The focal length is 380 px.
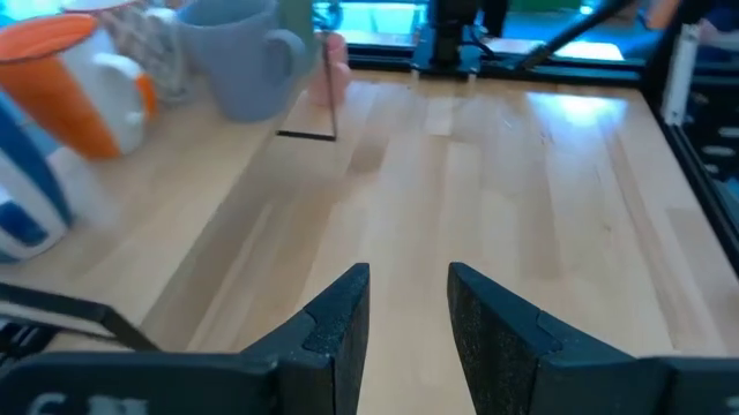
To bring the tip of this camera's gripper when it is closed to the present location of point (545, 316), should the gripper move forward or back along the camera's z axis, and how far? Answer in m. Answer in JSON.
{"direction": "back", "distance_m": 0.037}

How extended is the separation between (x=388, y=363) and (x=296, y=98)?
0.982 feet

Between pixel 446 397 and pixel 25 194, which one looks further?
pixel 446 397

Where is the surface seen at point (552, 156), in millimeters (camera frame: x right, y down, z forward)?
(269, -83, 558)

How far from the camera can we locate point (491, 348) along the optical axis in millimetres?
75

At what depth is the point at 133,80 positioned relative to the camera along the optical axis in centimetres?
29.7

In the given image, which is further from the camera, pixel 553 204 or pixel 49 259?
pixel 553 204

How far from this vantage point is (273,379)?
35mm

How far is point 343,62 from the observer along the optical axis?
0.62 m

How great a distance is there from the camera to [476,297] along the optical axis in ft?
0.27

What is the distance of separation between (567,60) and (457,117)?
27.6 cm

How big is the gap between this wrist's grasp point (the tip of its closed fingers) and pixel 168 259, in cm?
22.5

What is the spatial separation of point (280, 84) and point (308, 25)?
86mm

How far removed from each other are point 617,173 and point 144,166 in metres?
0.59

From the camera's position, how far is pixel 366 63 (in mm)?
744

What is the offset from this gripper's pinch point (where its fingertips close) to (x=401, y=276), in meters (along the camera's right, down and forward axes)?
(0.022, 0.055, 0.318)

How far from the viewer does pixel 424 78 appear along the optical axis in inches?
28.33

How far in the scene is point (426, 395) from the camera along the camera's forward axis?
34.2cm

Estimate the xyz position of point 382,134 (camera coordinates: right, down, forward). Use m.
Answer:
(0.016, -0.125, 0.606)

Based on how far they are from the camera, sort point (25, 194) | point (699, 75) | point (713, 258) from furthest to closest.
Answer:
point (699, 75)
point (713, 258)
point (25, 194)

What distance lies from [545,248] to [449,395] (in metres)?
0.21

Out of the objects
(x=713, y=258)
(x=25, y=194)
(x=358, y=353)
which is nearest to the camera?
(x=358, y=353)

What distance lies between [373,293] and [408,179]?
18.8 cm

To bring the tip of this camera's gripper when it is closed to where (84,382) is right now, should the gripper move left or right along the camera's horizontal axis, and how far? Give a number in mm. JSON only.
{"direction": "left", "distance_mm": 38}

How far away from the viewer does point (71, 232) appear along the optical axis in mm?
289

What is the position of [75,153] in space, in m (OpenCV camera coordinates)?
(-0.285, -0.055, 0.354)

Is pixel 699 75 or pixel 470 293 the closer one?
pixel 470 293
